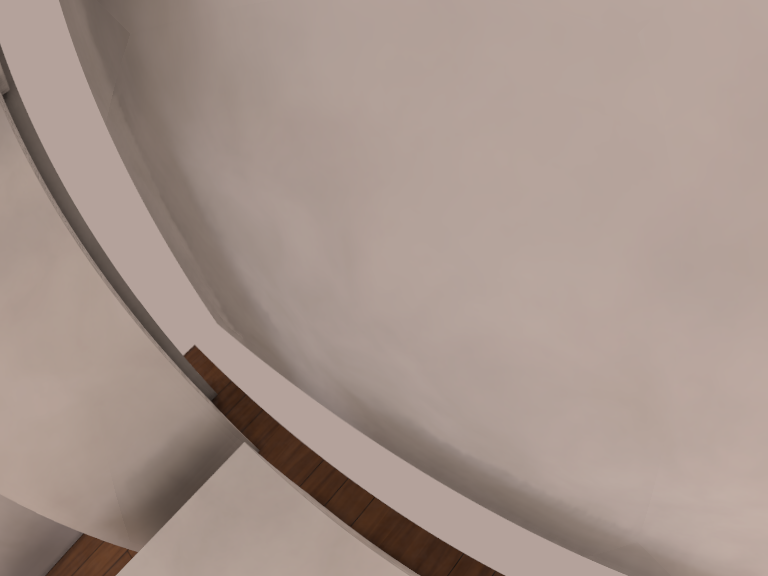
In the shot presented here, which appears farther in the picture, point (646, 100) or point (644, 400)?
point (644, 400)

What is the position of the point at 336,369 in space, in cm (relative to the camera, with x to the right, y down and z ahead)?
(-13.7, 23.4, 105.7)

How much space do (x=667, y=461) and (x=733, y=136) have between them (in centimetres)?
48.1

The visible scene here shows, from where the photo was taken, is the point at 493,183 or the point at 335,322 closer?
the point at 493,183

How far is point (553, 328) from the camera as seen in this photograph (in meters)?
0.418

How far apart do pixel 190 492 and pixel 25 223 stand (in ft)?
3.662

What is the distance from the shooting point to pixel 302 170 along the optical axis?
53.0 cm

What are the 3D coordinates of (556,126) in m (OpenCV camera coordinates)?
(0.142, -0.133, 0.267)

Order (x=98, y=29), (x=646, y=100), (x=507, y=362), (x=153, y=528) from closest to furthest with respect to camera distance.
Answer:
(x=646, y=100)
(x=507, y=362)
(x=98, y=29)
(x=153, y=528)

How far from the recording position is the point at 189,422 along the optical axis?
3.535ft

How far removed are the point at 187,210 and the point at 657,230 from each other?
115.1 cm

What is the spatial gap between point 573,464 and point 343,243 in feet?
1.902

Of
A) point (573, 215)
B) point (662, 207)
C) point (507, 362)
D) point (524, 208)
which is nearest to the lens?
point (662, 207)

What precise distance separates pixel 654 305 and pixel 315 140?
17.60 inches

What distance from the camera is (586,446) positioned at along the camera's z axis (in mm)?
526

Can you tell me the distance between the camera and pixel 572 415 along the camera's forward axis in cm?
50.0

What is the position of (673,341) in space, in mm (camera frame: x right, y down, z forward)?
(303, 56, 309)

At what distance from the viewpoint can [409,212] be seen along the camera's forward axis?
1.477 ft

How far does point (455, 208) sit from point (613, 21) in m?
0.254

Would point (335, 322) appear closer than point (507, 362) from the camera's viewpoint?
No

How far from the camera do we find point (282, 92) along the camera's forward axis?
44.0 cm

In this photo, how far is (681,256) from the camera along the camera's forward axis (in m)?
0.256

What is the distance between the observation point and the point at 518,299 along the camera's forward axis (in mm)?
427
